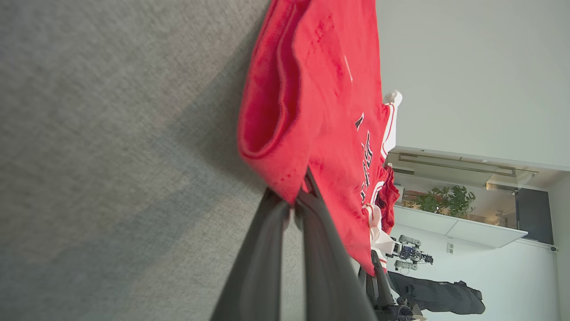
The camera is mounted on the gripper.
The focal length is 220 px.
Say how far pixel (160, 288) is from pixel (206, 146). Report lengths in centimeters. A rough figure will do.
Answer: 7 centimetres
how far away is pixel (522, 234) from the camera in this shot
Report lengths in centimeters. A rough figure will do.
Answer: 228 centimetres
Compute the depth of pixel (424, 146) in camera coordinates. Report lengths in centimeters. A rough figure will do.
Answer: 86 centimetres
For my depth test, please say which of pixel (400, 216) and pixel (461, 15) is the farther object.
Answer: Pixel (400, 216)
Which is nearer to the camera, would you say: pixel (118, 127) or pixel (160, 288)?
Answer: Pixel (118, 127)
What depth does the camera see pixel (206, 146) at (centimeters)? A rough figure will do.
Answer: 9 centimetres
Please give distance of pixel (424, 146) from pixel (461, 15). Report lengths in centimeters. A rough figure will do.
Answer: 48 centimetres
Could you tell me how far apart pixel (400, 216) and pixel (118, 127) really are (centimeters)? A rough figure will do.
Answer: 346 centimetres
